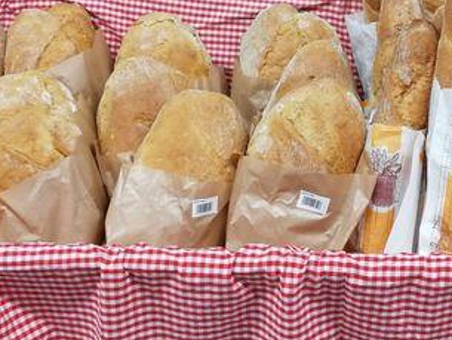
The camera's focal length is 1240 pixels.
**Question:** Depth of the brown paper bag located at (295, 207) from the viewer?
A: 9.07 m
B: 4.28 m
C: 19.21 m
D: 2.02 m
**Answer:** D

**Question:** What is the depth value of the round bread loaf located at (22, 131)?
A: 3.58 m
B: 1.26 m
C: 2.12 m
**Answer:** C

